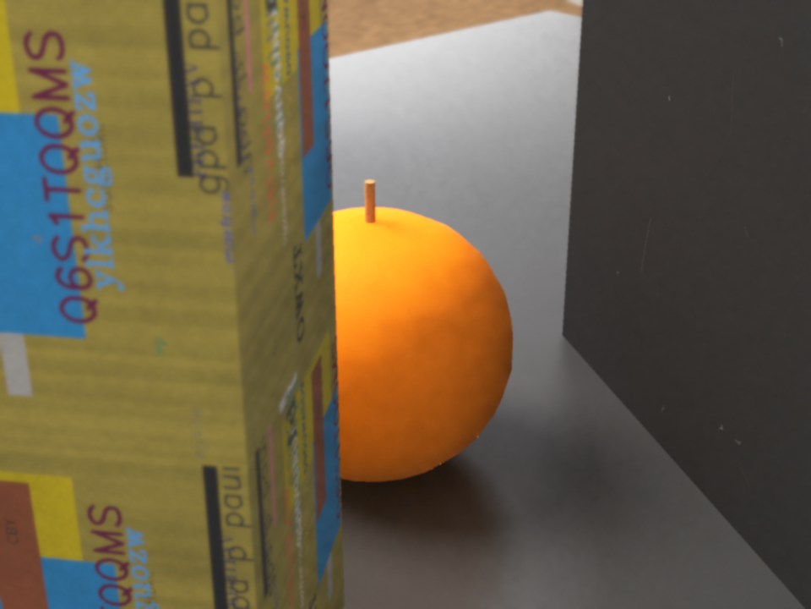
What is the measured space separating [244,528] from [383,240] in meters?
0.12

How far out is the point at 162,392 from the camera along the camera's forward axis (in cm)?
16.3

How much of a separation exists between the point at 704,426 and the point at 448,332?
7.2 centimetres

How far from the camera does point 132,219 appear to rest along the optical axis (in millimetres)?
153

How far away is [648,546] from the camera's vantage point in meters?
0.28

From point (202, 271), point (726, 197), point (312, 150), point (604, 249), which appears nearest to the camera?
point (202, 271)

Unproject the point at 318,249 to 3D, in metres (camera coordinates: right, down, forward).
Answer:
(-0.014, -0.009, 0.202)

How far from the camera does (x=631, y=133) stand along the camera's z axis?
1.049ft

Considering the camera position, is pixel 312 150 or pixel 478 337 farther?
pixel 478 337

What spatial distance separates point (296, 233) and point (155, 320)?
0.03 m

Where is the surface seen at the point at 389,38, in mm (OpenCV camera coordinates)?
(-60, -968, 4437)

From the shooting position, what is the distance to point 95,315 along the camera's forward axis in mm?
160

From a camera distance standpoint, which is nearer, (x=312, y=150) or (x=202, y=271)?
(x=202, y=271)

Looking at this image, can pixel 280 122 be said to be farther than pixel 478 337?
No

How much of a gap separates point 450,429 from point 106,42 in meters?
0.16

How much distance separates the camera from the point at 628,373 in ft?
1.11

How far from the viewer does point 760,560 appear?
11.05 inches

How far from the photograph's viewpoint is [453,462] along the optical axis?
0.32 metres

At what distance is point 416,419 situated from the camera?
0.28 meters

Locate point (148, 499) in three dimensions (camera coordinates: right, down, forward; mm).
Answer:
(-36, 27, 171)

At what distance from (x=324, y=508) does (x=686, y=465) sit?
126 mm

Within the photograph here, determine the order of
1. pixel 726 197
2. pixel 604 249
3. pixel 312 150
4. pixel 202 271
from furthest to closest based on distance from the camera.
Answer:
pixel 604 249 → pixel 726 197 → pixel 312 150 → pixel 202 271
